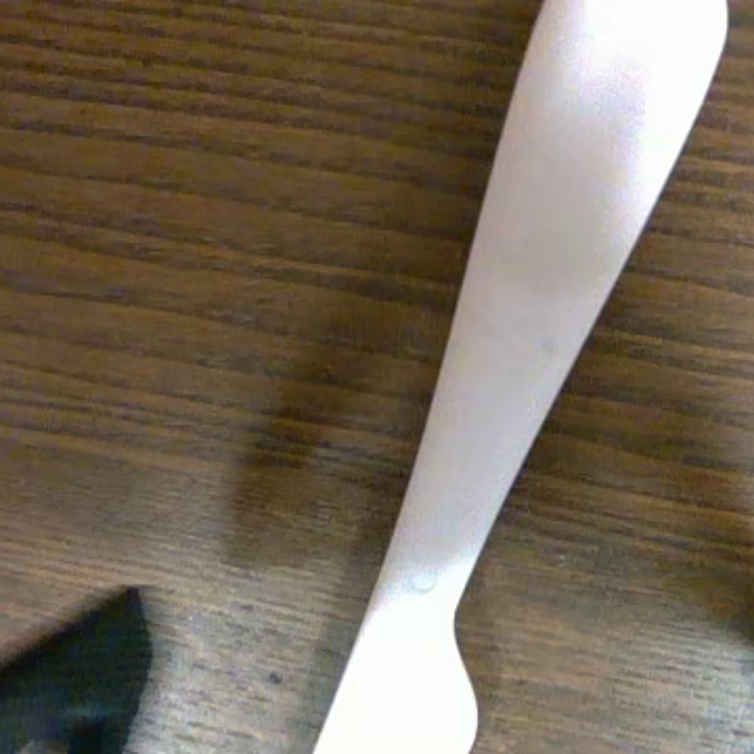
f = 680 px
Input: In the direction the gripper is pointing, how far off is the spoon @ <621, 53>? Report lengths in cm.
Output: 1.8
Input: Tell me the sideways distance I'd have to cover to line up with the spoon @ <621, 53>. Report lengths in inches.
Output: 0.8 right
